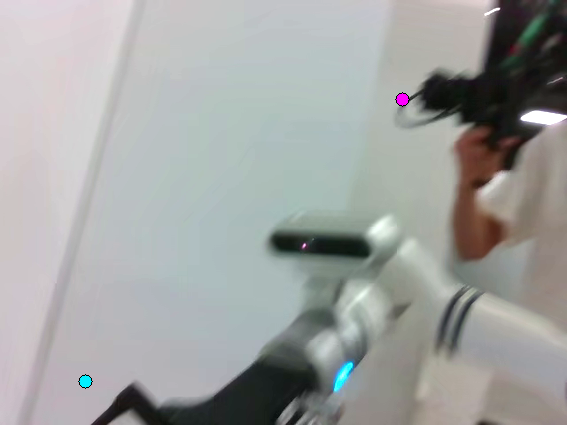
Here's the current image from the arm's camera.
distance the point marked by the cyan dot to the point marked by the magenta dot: 140.7cm
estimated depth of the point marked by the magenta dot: 183.2cm
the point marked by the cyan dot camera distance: 78.9cm
